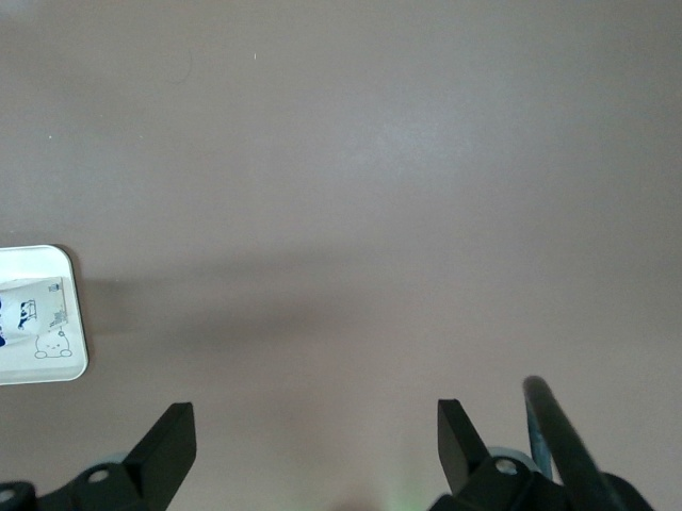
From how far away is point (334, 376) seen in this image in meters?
0.659

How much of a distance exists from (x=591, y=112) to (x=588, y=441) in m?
0.520

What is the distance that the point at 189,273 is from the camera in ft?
2.083

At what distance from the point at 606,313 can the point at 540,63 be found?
0.388 metres

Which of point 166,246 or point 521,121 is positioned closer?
point 521,121

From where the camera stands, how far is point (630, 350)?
644 millimetres

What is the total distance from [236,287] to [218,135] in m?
0.229

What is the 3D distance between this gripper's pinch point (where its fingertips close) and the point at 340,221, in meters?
0.468

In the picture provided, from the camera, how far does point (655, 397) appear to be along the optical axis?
656mm

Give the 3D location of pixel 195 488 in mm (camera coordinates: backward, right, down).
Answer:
(-698, -252, 395)

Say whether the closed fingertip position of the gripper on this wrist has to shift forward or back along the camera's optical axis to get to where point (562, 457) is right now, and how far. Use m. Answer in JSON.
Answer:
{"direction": "back", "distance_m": 0.056}

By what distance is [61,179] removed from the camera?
2.015ft

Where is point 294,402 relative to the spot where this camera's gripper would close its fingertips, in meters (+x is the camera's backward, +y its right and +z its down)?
(-0.504, -0.068, 0.177)

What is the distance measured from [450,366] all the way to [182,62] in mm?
607

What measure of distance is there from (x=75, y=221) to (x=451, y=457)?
0.674 meters

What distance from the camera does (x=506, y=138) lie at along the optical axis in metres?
0.593

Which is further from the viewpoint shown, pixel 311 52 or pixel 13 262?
pixel 13 262

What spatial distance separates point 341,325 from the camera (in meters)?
0.644

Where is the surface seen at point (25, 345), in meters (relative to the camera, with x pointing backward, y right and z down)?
(-0.655, -0.510, 0.142)

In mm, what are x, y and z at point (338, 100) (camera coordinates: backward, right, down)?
(-588, -7, -224)

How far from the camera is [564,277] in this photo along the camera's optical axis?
626mm

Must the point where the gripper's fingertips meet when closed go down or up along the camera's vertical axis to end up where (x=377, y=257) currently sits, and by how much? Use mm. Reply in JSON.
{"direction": "up", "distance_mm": 60}

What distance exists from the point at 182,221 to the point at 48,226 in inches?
8.26

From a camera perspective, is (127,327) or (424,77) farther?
(127,327)

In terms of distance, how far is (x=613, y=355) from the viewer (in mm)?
645
